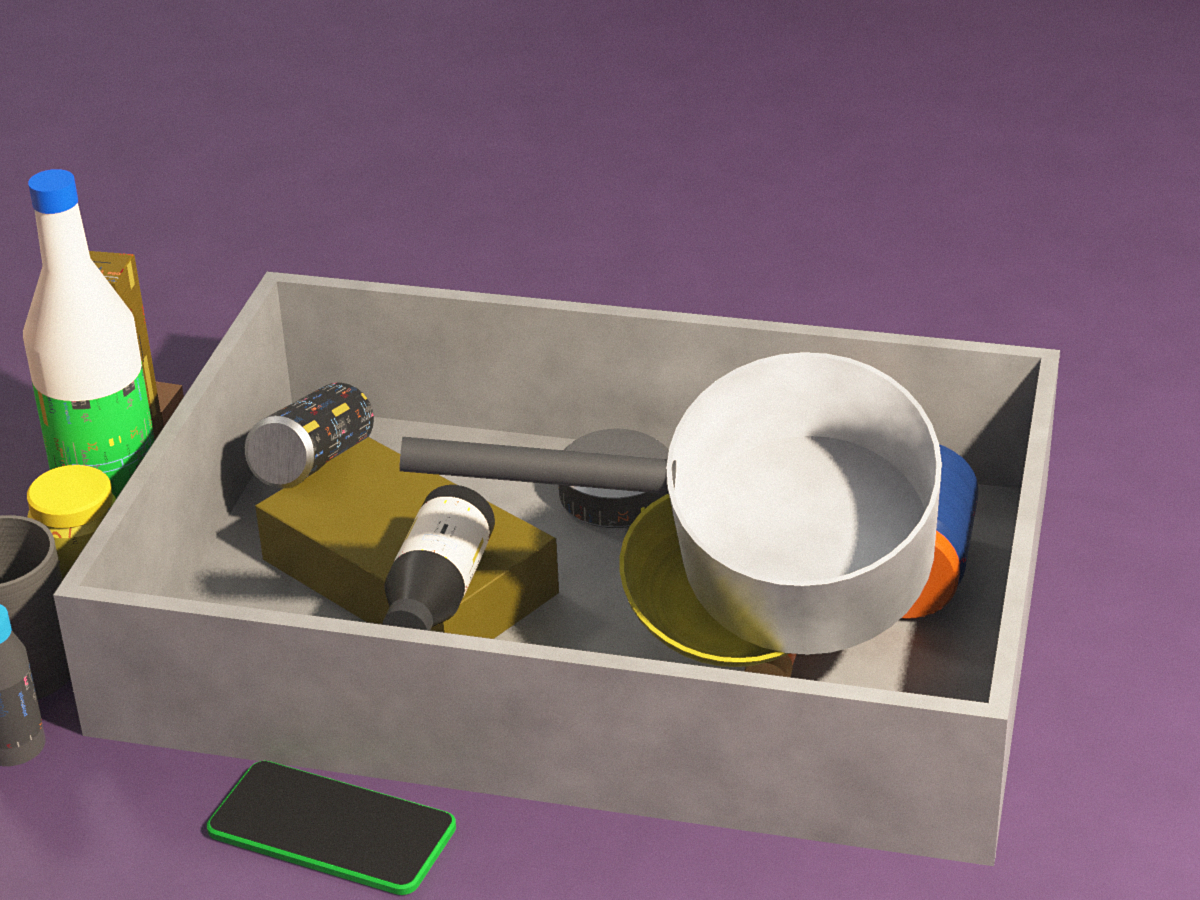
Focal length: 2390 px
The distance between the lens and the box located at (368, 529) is 1.67 metres.
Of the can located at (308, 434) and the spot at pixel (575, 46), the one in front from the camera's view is the can located at (308, 434).
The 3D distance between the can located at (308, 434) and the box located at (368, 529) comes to 0.09 metres.
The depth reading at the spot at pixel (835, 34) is 2.40 metres.
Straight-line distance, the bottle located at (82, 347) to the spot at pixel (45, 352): 0.03 metres.
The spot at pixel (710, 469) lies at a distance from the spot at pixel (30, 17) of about 1.22 metres.
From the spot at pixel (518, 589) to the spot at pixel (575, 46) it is 0.91 metres.
